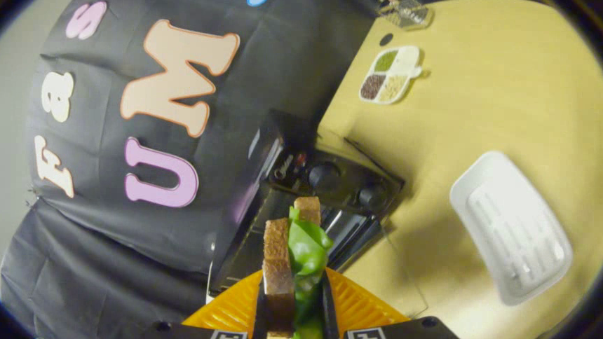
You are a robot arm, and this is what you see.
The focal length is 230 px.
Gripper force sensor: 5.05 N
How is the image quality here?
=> The picture is a bit soft, with dark rounded corners, but the main objects are clear enough to make out.
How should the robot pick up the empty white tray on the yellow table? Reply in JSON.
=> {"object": "white tray", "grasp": "pinch one raised edge", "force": "gentle", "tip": "keep it level while lifting"}
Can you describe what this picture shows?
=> A gripper with orange fingers holds something brown and green in front of a small black oven on a yellow table, with white dishes nearby and a black sheet with large letters behind.
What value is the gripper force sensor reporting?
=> 5.05 N
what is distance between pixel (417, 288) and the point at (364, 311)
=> Approximately 0.233 m
